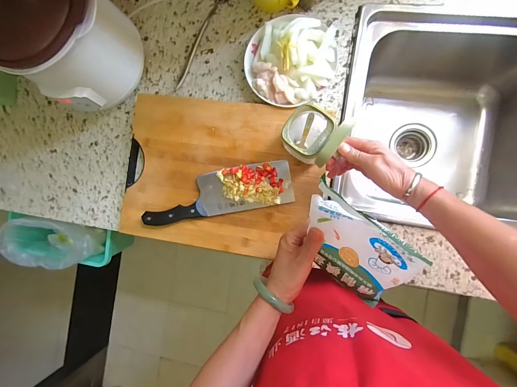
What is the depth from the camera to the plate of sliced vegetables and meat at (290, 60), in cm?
50.7
